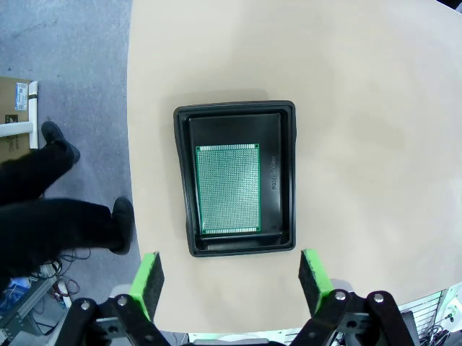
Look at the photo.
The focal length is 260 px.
Looking at the tray, how wide is it in centimetres?
Answer: roughly 13.1 centimeters
Tell me the distance from the viewpoint to the tray. [centimetres]
Answer: roughly 30.9 centimeters
